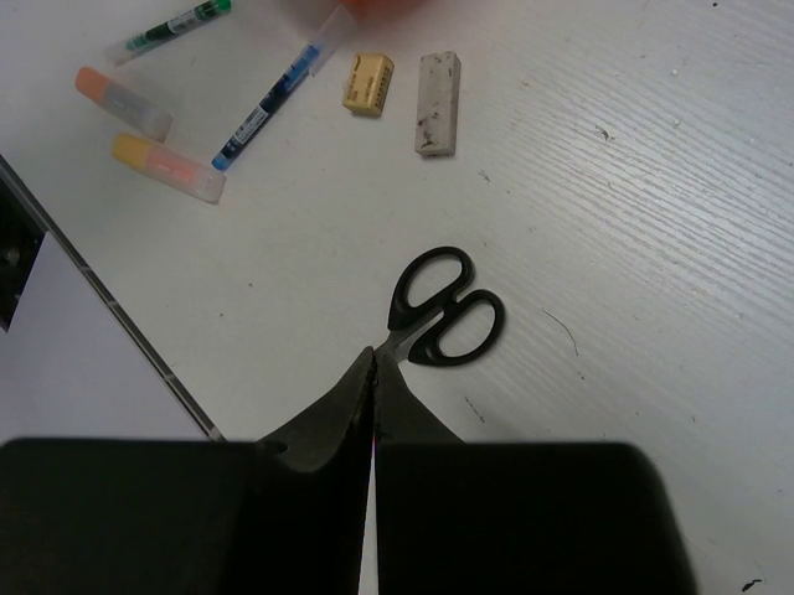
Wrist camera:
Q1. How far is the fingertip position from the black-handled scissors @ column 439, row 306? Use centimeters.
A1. Approximately 12.1 cm

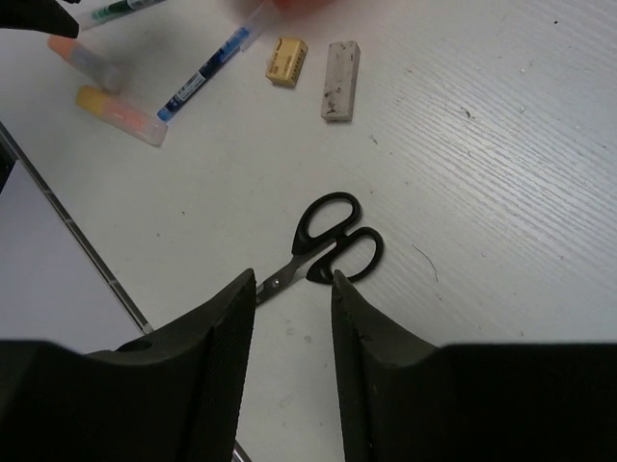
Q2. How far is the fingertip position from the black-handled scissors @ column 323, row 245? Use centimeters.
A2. Approximately 12.2 cm

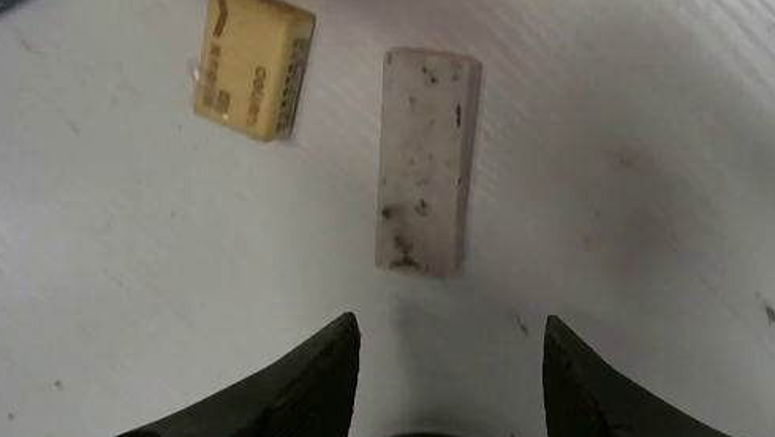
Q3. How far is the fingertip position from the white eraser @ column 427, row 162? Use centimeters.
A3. Approximately 4.0 cm

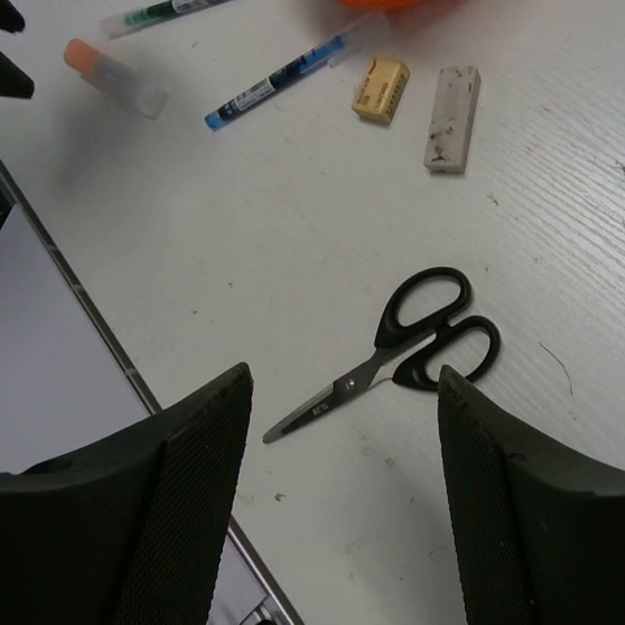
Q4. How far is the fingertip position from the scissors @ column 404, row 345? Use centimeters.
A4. Approximately 12.9 cm

